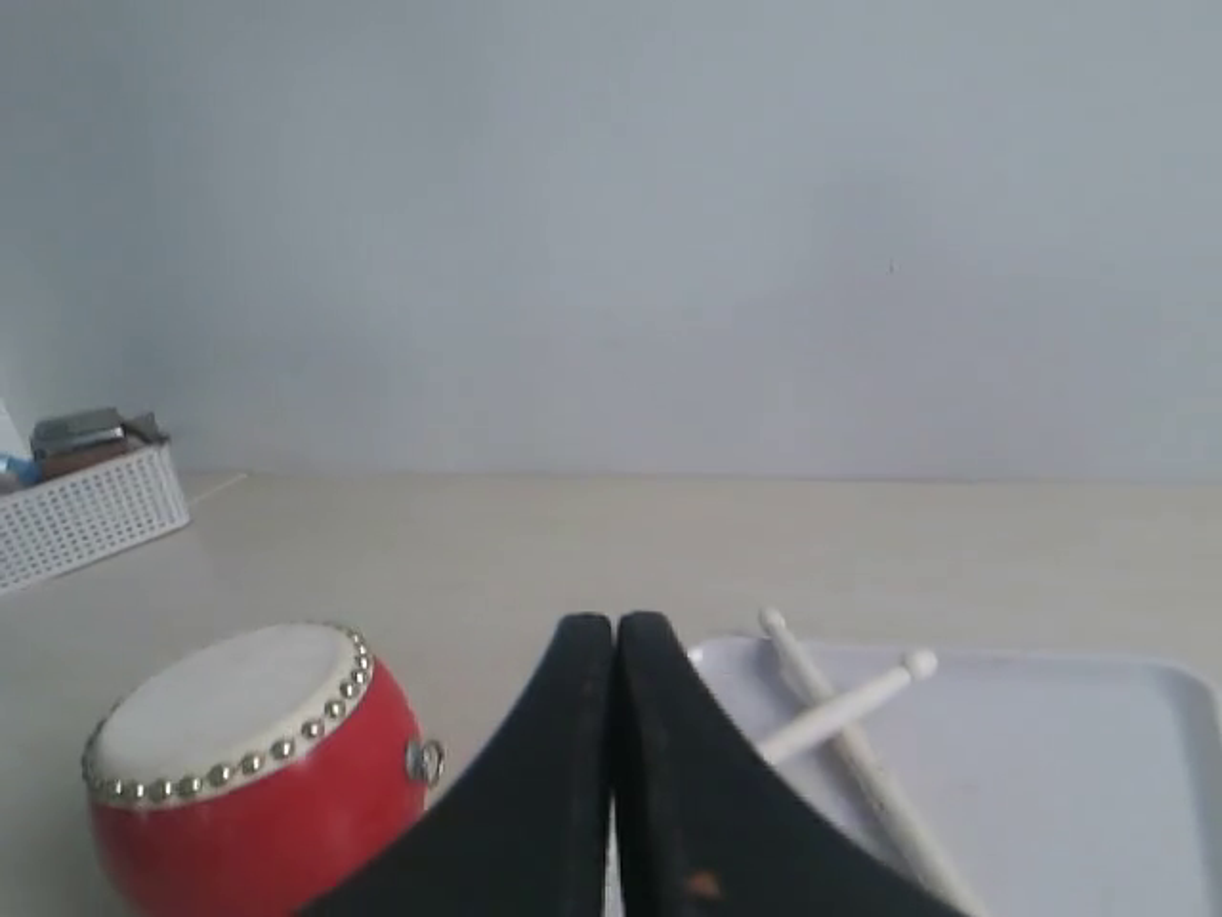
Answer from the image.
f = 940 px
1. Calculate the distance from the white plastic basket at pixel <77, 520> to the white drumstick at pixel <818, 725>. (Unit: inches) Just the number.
30.6
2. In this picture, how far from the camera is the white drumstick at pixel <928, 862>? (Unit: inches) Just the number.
14.2
